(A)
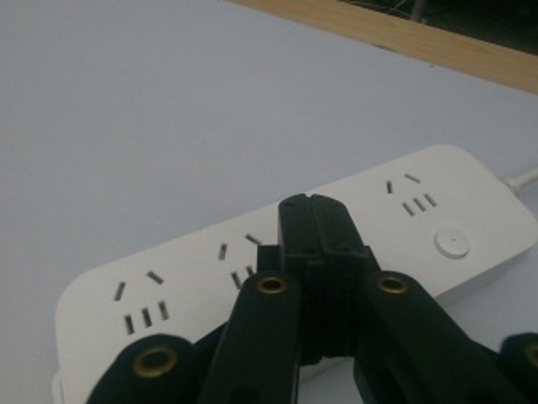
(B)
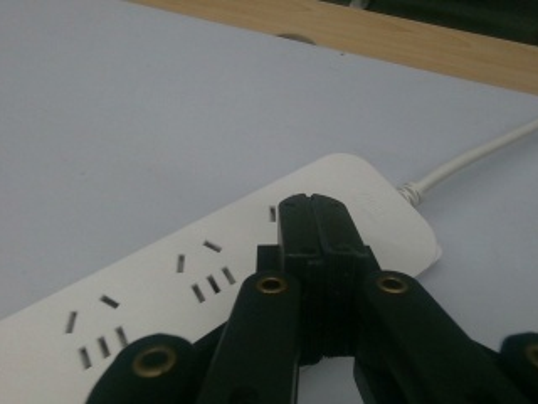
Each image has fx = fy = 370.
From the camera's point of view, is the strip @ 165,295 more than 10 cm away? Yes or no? yes
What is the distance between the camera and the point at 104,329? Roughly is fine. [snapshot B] 13 cm
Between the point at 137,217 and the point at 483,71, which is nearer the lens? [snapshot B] the point at 137,217
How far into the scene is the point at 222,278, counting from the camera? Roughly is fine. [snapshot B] 14 cm
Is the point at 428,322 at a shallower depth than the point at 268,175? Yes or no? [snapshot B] yes
